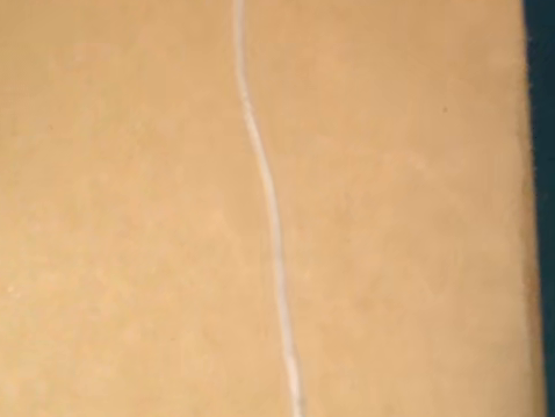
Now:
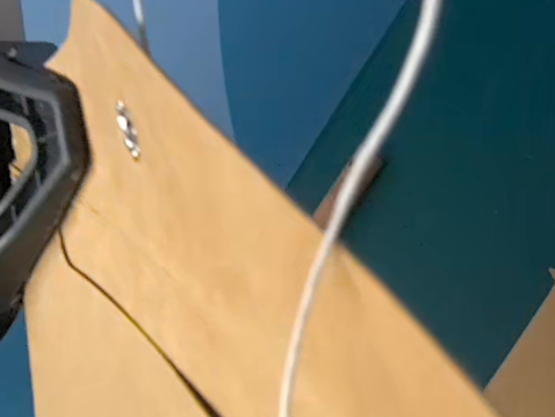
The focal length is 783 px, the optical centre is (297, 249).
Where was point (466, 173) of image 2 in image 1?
hidden
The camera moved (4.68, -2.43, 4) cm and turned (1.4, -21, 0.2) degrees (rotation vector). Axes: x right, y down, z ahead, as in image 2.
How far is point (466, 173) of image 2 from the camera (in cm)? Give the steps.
Same point in image 1: hidden, so can't triangulate
Depth ~ 53.6 cm
